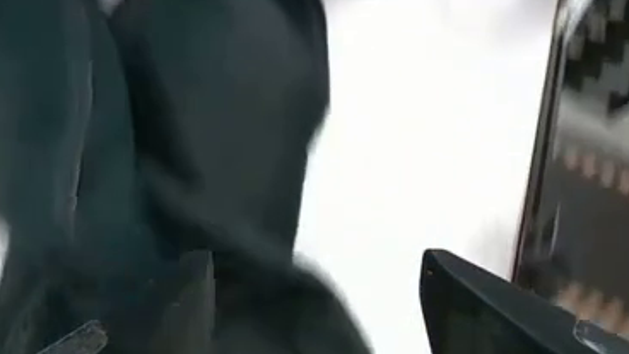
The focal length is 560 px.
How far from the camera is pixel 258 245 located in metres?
0.447

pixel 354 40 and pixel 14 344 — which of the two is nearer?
pixel 14 344

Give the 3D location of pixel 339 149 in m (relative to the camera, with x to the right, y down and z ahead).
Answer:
(0.022, -0.026, 0.540)

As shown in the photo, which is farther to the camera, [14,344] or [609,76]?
[609,76]

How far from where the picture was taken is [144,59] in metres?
0.463

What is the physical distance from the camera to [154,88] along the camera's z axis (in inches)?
18.10

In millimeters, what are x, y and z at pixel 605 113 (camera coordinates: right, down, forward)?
(480, -105, 960)

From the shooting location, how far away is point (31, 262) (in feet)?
1.241

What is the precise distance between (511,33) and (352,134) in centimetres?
28.2

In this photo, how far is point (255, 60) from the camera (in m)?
0.512

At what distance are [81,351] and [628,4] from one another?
89.6 centimetres

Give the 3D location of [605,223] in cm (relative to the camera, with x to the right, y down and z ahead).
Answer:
(87.6, 14.0, 175.0)

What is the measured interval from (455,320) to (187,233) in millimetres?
364

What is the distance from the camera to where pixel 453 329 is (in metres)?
0.092

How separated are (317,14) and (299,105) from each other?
120mm

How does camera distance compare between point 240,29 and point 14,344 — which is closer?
point 14,344

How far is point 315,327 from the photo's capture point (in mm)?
445

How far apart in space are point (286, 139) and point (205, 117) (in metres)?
0.080

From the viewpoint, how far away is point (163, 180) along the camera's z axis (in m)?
0.443

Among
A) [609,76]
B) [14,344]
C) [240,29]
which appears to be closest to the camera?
[14,344]

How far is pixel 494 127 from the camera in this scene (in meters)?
0.622

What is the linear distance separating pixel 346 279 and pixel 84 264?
0.218m

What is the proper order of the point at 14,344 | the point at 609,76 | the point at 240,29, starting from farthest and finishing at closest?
1. the point at 609,76
2. the point at 240,29
3. the point at 14,344
